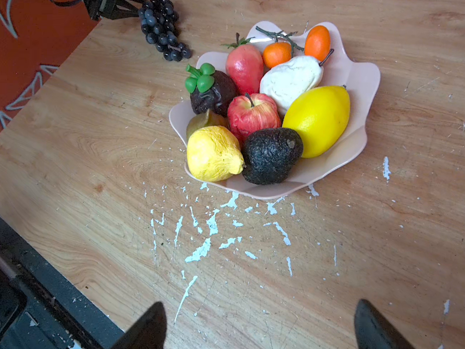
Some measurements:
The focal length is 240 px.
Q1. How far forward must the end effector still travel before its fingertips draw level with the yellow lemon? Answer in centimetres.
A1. 18.9 centimeters

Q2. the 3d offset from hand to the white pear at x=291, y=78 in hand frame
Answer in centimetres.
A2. 4.1 centimeters right, 5.5 centimeters up, 24.6 centimeters forward

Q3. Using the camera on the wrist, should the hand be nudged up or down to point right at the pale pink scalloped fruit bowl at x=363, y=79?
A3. up

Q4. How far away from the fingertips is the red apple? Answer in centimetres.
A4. 21.4 centimeters

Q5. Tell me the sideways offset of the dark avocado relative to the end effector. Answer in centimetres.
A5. 1.3 centimeters right

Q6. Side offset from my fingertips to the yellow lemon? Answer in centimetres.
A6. 6.3 centimeters right

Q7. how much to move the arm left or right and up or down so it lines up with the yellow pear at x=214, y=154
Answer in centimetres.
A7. 4.2 centimeters left, 0.1 centimeters up

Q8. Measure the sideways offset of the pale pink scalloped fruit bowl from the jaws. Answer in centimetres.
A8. 12.3 centimeters right

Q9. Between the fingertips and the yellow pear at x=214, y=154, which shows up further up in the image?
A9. the yellow pear at x=214, y=154

